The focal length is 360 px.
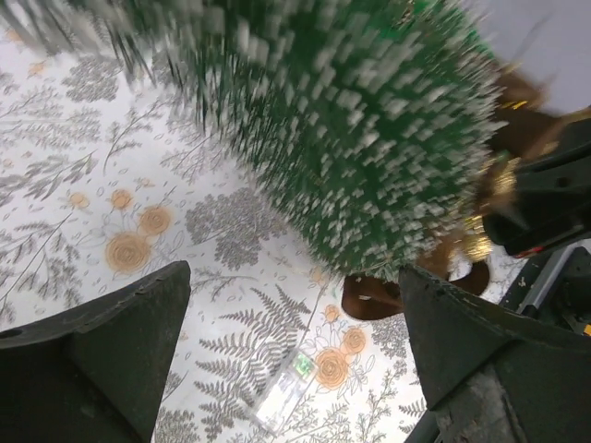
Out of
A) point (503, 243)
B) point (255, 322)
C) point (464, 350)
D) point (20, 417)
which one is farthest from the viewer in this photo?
point (255, 322)

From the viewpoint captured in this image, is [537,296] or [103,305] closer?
[103,305]

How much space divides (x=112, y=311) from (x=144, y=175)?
312mm

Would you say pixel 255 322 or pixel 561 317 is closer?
pixel 255 322

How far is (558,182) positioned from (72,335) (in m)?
0.258

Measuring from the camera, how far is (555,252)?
58.4 cm

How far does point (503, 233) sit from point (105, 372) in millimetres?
262

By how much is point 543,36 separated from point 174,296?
0.801m

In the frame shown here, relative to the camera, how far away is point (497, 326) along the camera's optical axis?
0.082 m

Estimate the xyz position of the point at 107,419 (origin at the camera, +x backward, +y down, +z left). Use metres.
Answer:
(-0.087, 0.048, 0.046)

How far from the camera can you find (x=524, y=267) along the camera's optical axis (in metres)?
0.547

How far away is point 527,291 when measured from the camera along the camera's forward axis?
1.767ft

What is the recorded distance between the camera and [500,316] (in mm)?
89

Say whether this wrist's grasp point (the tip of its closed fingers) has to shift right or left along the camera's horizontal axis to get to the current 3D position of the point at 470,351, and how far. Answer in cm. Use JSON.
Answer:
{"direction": "right", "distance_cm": 4.4}

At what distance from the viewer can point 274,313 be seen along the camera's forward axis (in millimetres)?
378

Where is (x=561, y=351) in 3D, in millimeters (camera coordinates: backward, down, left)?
(-60, 21, -45)

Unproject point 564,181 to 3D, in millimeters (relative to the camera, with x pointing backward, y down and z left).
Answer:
(-218, -27, -164)

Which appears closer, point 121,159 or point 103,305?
point 103,305

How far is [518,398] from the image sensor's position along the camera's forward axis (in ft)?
0.222

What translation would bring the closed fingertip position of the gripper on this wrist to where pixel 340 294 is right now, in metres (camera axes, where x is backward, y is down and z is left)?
(-0.263, 0.061, -0.052)

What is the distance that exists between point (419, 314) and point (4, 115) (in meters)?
0.415

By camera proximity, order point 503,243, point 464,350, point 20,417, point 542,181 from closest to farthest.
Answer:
point 20,417 → point 464,350 → point 542,181 → point 503,243

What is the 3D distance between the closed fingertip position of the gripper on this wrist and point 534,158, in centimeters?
18.7

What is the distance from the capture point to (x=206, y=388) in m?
0.333

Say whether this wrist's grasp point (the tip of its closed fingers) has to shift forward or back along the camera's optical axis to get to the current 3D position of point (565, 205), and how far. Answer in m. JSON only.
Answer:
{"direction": "forward", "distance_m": 0.079}

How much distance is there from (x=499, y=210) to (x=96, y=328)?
9.81 inches

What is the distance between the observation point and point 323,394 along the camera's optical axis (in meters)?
0.369
